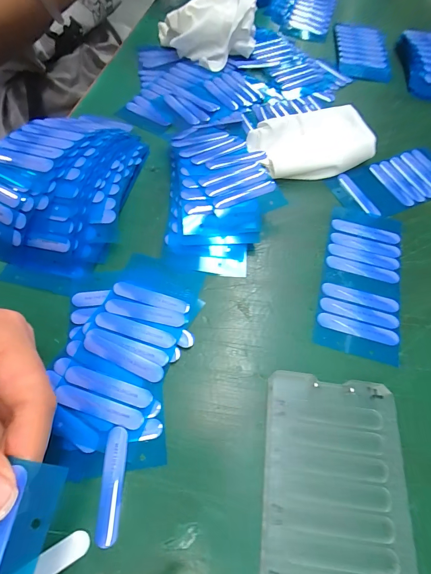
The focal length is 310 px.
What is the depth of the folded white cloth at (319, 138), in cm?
27.6
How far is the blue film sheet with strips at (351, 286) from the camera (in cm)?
22.5
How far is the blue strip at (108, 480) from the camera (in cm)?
15.7
